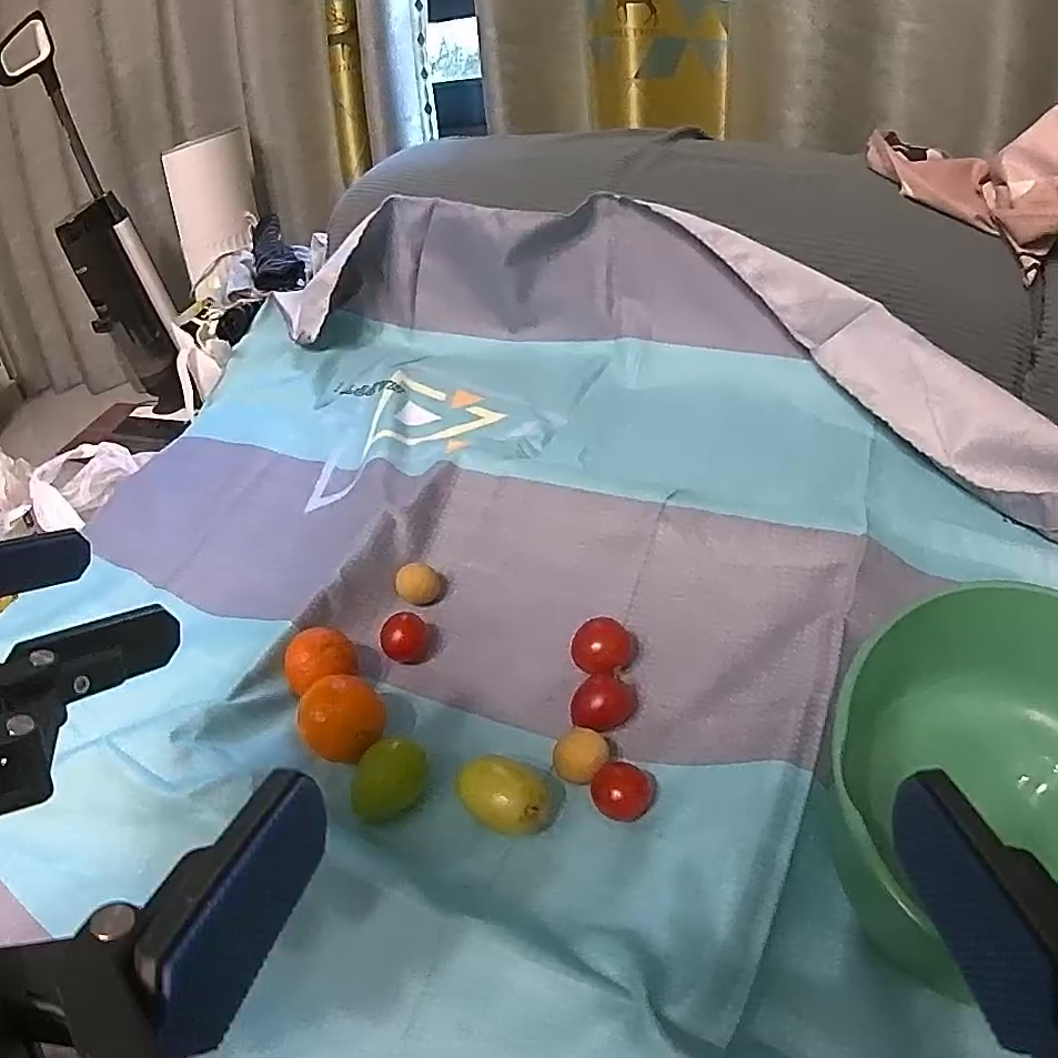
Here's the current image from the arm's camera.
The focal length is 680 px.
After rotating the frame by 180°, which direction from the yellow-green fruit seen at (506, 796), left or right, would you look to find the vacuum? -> right
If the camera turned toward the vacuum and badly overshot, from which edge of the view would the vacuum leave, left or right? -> right
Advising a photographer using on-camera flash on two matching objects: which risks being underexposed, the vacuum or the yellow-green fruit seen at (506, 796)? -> the vacuum
